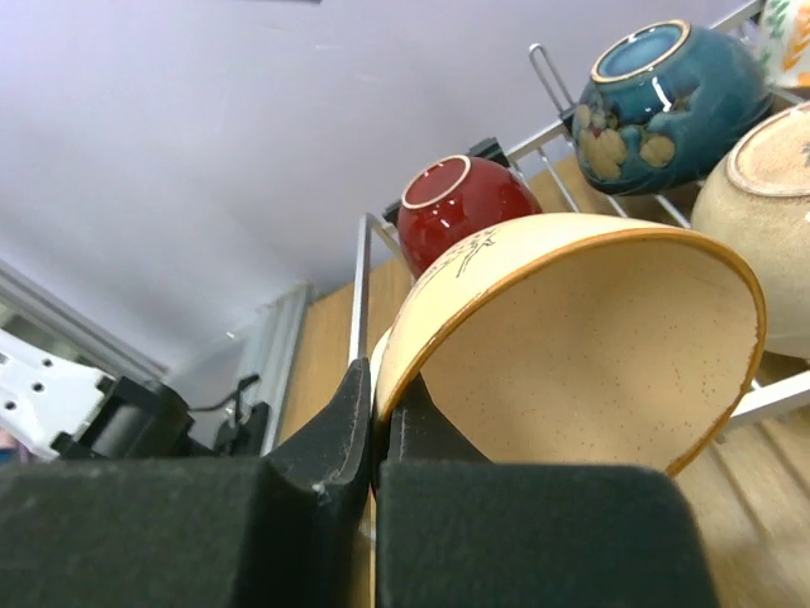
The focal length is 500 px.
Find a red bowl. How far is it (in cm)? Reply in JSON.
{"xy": [462, 195], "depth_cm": 34.8}
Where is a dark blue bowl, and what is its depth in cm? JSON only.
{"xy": [676, 91], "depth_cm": 28.8}
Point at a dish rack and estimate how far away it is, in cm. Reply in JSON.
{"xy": [768, 399], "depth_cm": 17.9}
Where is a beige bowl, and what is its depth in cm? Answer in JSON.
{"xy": [570, 336], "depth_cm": 16.5}
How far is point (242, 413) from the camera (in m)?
0.522
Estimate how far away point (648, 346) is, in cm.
15.5
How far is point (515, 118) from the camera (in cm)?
51.9
